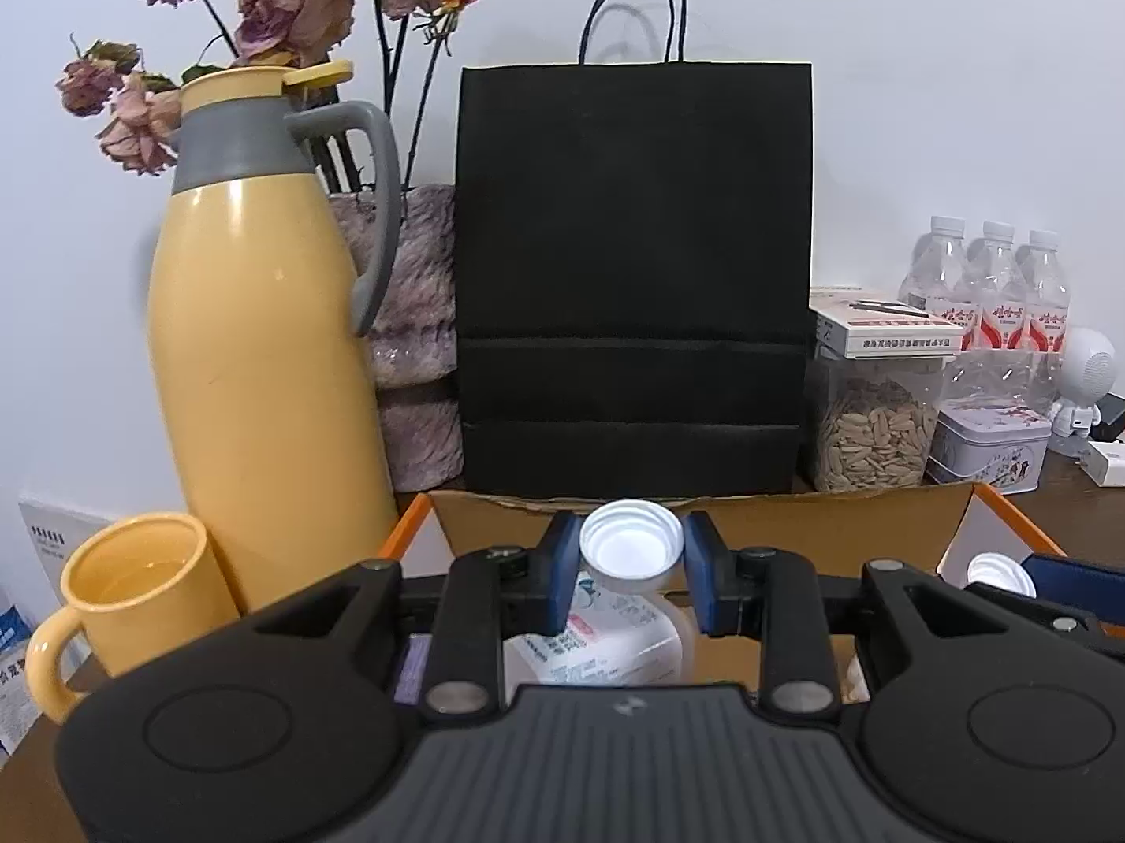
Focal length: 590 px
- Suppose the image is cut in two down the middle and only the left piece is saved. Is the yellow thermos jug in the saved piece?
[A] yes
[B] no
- A
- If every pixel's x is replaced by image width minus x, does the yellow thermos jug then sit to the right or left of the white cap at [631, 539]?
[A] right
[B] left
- A
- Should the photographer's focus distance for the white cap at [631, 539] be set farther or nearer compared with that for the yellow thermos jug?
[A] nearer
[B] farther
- A
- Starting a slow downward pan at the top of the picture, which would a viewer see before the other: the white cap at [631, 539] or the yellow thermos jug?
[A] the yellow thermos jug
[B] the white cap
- A
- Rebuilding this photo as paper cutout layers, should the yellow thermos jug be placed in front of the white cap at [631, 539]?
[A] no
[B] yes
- A
